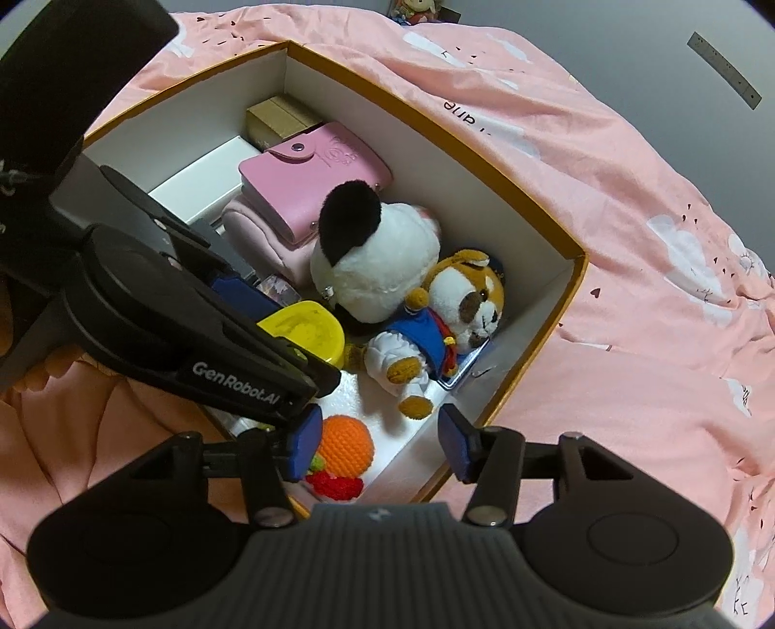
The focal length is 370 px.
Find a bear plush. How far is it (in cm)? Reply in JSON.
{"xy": [448, 317], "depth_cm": 22.9}
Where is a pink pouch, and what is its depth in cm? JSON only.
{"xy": [251, 236], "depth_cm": 24.0}
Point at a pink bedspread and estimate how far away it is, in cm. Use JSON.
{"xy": [658, 363], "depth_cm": 24.2}
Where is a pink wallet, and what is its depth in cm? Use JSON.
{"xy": [286, 182], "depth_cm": 23.7}
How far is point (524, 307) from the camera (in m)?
0.266
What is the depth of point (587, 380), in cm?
21.5
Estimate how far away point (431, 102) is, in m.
0.365
